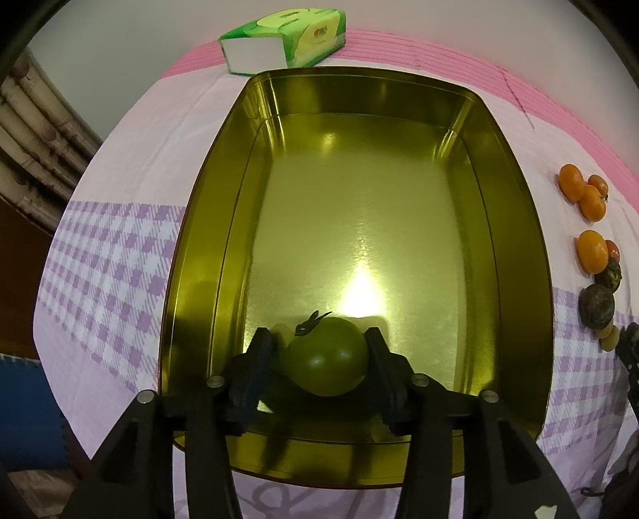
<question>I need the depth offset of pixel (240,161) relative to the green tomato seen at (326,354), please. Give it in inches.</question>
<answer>1.9 inches</answer>
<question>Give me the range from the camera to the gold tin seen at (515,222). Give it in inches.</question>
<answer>4.2 inches</answer>
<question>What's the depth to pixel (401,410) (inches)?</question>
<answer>2.6 inches</answer>
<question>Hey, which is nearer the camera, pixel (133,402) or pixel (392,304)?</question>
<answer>pixel (133,402)</answer>
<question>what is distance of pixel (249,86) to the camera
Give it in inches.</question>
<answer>5.2 inches</answer>
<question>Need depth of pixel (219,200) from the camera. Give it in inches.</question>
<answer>5.0 inches</answer>
